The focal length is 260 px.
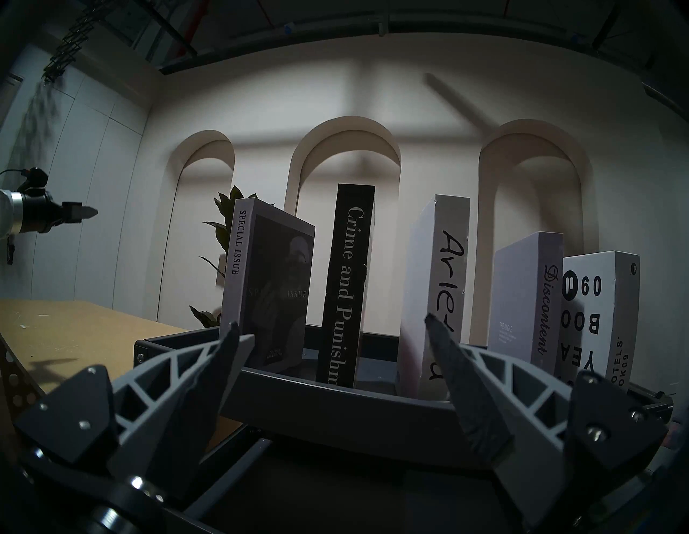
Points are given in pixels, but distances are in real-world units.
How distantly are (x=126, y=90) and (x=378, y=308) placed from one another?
3006mm

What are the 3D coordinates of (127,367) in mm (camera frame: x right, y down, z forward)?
(-473, 219, 509)

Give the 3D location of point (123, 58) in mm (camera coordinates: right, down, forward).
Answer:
(-2030, -1962, 1803)

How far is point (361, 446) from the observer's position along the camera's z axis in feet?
0.78

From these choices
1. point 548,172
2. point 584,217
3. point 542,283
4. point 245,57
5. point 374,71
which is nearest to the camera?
point 542,283

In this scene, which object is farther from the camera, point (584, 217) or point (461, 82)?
point (461, 82)

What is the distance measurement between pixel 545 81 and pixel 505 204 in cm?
97.8

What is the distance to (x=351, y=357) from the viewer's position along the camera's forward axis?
0.27m

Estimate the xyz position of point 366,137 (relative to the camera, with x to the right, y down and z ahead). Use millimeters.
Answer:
(200, -1015, 1968)

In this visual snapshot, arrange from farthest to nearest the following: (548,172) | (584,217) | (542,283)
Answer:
1. (548,172)
2. (584,217)
3. (542,283)

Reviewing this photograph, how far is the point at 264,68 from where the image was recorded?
204.3cm

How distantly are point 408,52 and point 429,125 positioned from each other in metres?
0.68

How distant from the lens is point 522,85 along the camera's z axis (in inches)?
60.49

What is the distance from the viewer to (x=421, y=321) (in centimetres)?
29.4

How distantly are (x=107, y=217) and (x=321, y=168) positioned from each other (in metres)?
1.99

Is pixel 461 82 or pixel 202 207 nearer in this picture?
pixel 461 82

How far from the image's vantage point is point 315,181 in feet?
6.68

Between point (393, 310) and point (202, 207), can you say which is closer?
point (393, 310)

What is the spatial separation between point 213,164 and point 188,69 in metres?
1.16

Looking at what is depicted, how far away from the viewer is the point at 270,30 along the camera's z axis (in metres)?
2.03

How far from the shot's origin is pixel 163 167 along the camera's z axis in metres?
2.18

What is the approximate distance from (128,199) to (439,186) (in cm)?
274.7

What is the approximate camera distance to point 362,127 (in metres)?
1.92
